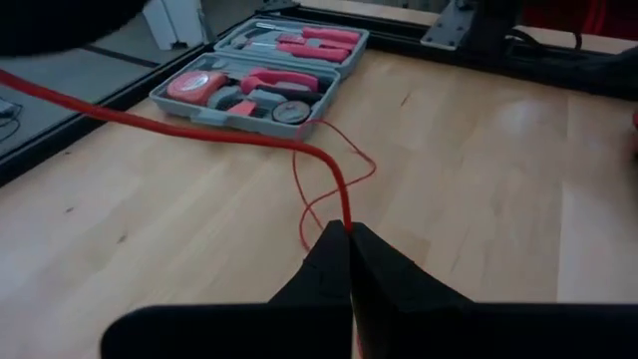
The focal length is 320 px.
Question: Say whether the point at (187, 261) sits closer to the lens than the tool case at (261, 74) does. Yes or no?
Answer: Yes.

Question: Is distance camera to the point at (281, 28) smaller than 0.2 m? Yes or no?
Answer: No.

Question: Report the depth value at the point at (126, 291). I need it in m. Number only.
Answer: 0.233

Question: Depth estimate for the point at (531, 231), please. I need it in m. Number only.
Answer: 0.254

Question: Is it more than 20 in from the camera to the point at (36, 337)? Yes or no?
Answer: No.

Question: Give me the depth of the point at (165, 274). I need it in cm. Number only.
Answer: 24.1

